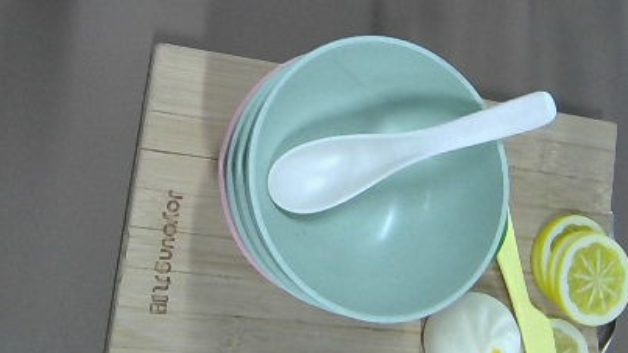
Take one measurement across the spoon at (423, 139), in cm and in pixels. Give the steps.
True size ≈ 14.6 cm
Opposite edges: (270, 191), (551, 97)
Size in pixels = √((551 - 270)² + (191 - 97)²) = 296 px
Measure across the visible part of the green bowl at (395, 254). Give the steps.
True size ≈ 13.3 cm
Opposite edges: (317, 48), (435, 311)
Size in pixels = √((435 - 317)² + (311 - 48)²) = 288 px
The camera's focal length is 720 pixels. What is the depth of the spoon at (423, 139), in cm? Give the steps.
Depth = focal length × true size / size in pixels = 720 × 14.6 / 296 = 35.5 cm
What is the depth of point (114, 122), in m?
0.423
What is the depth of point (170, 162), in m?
0.418
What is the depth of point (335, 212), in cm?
38.6
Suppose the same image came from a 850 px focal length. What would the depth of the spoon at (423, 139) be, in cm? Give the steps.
Depth = focal length × true size / size in pixels = 850 × 14.6 / 296 = 41.9 cm
